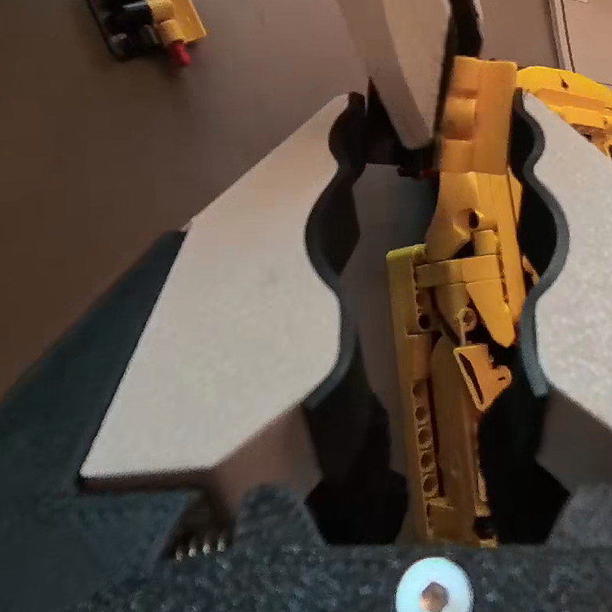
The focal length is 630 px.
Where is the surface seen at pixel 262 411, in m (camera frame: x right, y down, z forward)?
(-0.004, 0.010, 0.075)

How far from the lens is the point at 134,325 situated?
0.087m

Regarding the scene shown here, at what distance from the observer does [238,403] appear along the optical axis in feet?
0.251

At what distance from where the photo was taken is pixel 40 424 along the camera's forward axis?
0.079 metres

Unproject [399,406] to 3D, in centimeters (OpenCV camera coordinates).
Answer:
(3.7, 3.4, 24.3)

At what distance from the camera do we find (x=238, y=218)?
0.100m

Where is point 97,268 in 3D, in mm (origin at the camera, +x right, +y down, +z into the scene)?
(-57, -15, 201)

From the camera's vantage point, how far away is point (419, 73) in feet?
0.353

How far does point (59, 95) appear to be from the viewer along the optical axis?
0.643 feet

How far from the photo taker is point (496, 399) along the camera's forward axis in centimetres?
21.0

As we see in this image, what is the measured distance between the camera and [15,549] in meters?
0.070

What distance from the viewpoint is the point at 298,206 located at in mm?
99
